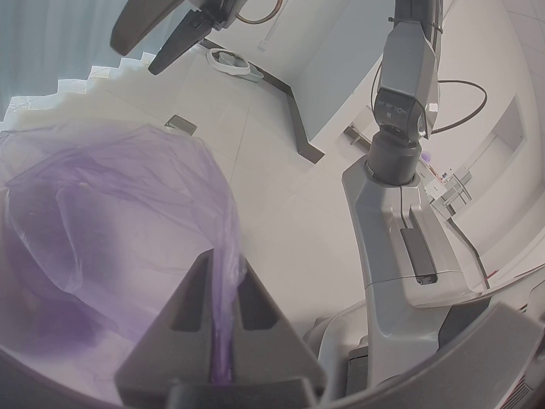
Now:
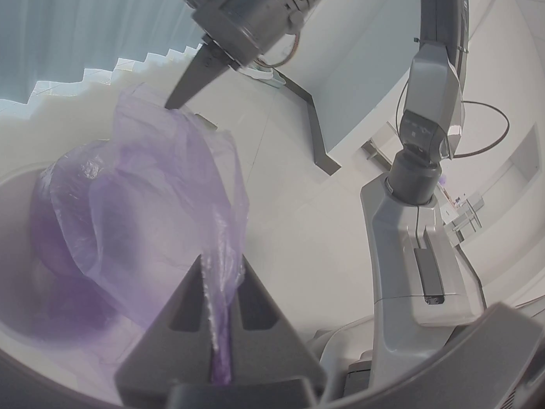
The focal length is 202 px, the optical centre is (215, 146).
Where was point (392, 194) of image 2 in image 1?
[372, 177]
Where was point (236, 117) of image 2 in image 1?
[215, 115]
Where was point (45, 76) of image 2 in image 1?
[19, 91]
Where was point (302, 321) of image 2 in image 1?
[300, 310]
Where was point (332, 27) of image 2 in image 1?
[305, 18]
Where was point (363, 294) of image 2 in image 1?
[359, 277]
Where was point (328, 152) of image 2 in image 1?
[310, 141]
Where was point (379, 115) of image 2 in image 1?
[358, 98]
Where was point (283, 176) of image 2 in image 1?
[267, 169]
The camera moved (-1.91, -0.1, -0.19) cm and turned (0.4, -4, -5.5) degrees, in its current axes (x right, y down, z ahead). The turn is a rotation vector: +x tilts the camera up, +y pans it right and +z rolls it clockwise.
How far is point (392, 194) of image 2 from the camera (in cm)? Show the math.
In image 1: (372, 177)
Lens distortion: too large to triangulate
Depth ≈ 26.2 cm
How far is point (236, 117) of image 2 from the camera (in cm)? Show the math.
In image 1: (215, 115)
Lens distortion: small
Corrected for the turn = (215, 115) rotated by (-0.4, 4, 5.5) degrees = (232, 117)
Disparity in x = 232 - 236 = -4 px, too small to triangulate
Depth ≈ 105.1 cm
